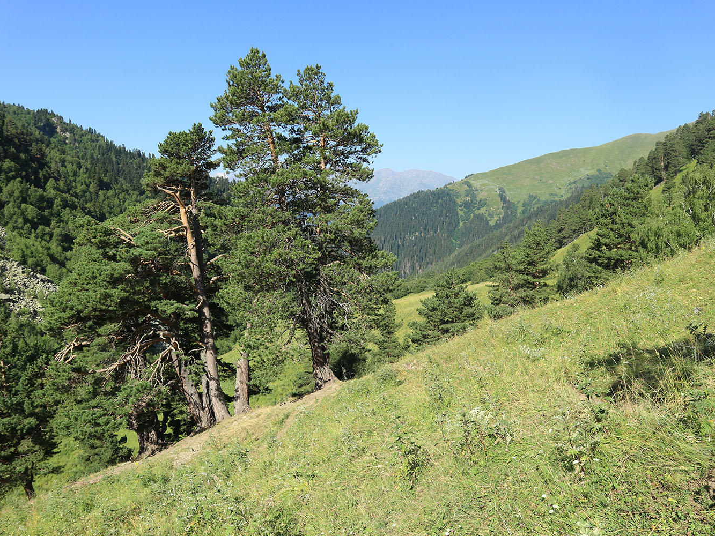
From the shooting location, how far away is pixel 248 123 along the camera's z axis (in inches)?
729

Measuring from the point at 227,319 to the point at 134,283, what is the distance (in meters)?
6.88

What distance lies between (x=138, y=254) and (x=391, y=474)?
16713 millimetres

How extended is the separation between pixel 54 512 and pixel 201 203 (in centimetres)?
1449

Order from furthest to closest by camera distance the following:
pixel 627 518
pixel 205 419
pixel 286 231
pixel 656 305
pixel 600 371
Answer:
pixel 205 419
pixel 286 231
pixel 656 305
pixel 600 371
pixel 627 518

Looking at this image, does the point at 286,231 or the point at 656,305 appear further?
the point at 286,231

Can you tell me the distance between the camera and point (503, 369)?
7746mm

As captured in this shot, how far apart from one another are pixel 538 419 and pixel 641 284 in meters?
8.46

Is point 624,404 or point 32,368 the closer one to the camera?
point 624,404

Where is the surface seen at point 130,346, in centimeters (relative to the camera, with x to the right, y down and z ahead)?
(-1249, 432, 1987)

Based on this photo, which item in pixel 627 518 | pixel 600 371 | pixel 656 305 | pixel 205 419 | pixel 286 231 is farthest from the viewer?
pixel 205 419

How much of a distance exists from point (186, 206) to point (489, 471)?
69.7 ft

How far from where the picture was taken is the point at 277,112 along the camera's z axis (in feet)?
56.4

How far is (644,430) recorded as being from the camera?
152 inches

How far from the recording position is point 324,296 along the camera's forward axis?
18133mm

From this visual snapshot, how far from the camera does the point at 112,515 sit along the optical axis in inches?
319

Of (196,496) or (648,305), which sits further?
(648,305)

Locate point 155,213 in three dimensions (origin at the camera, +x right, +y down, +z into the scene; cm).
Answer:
(-1126, -304, 2008)

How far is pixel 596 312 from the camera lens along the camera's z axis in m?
10.0

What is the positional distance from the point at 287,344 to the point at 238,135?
11.0 m

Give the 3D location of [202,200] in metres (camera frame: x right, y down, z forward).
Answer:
(-8.94, -3.89, 20.73)

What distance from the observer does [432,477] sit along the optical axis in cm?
497

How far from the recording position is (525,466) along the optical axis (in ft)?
14.0
